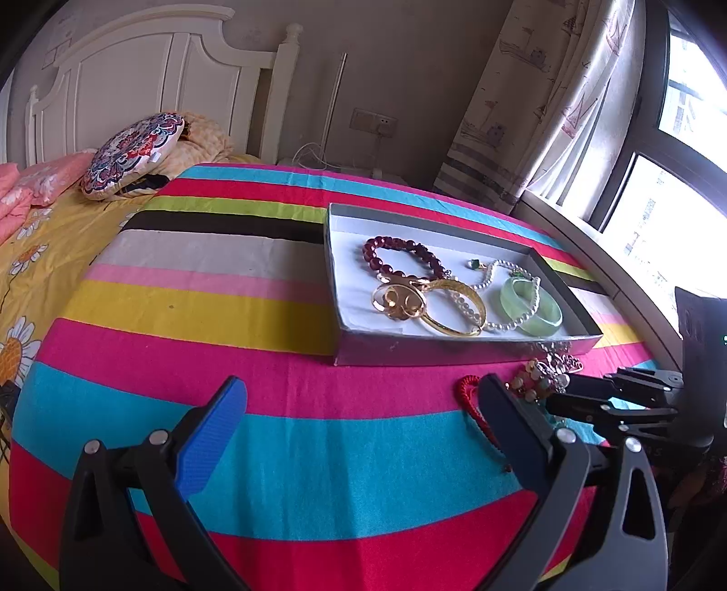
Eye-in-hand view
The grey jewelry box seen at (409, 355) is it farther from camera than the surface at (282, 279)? no
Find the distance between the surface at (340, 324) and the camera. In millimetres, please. around 149 millimetres
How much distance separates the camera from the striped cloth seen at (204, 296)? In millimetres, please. around 181 millimetres
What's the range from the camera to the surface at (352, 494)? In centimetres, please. around 11.1 centimetres
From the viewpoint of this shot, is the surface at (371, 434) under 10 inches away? yes
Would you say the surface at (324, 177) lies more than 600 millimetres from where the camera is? no
